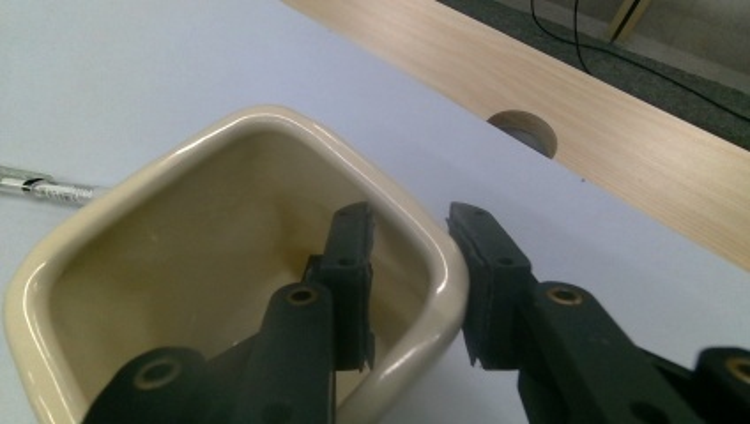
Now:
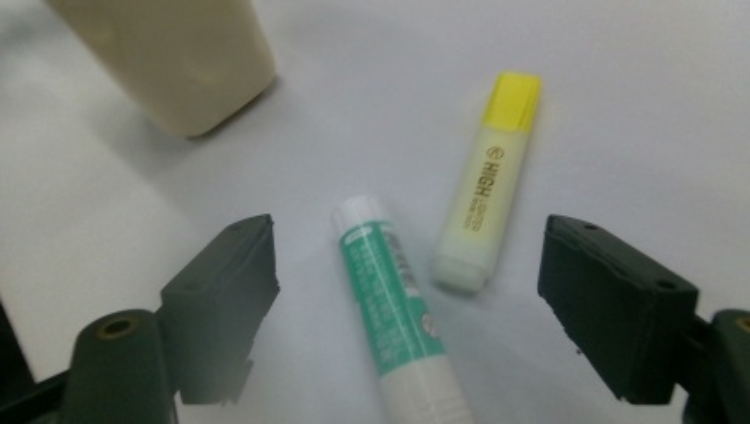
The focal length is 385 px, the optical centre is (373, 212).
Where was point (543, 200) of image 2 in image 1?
out of view
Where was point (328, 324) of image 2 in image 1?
out of view
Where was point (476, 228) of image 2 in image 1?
out of view
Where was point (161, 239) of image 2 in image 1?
out of view
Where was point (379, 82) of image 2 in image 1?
out of view
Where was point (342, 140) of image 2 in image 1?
out of view
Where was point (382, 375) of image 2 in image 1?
out of view
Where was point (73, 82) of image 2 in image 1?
out of view
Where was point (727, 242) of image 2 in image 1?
out of view
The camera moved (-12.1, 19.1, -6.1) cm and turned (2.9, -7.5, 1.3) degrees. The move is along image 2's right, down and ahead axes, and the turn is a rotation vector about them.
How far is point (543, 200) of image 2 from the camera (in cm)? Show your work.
In image 1: out of view, so can't triangulate
Estimated depth ≈ 17.4 cm
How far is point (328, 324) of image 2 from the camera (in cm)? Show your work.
In image 1: out of view, so can't triangulate
Estimated depth ≈ 16.1 cm
